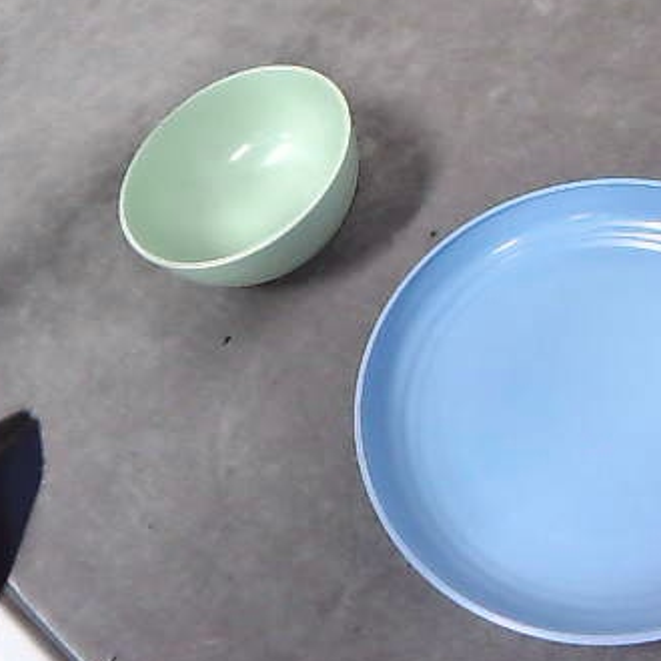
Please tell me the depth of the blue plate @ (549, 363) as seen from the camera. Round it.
15 in.
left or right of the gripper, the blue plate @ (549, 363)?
Right.
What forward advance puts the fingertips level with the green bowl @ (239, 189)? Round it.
16 in.
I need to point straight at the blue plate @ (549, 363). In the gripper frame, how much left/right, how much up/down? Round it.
3 in to the right and 5 in down.
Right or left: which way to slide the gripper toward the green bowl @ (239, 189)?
Left.
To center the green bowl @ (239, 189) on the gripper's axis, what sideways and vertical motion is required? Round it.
3 in to the left and 4 in down.
